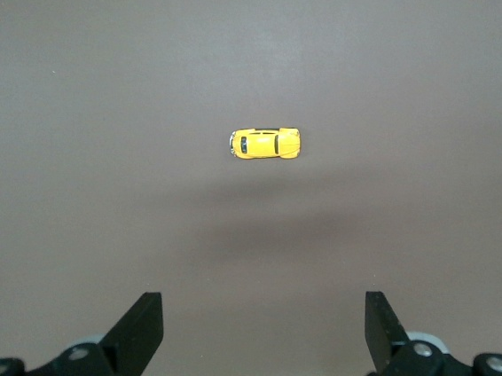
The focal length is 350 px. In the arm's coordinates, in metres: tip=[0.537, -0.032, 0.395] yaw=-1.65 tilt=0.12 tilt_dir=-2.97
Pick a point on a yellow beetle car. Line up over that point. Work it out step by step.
Yellow beetle car: at (261, 143)
Spot straight below the gripper: (272, 157)
Error right in the image ≈ -0.016 m
Error up in the image ≈ 0.024 m
Image right, in the arm's axes = (cos(yaw), sin(yaw)) = (cos(-1.65), sin(-1.65)) = (-0.079, -0.997)
Image up, in the arm's axes = (-sin(yaw), cos(yaw)) = (0.997, -0.079)
Move = error right × image right + error up × image up = -0.016 × (-0.079, -0.997) + 0.024 × (0.997, -0.079) = (0.025, 0.014) m
Target = tip + move = (0.537, -0.032) + (0.025, 0.014) = (0.562, -0.018) m
Distance to move = √(0.025² + 0.014²) = 0.029 m
Lined up before the move (within 0.02 m)? 0.029 ≥ 0.02, so no
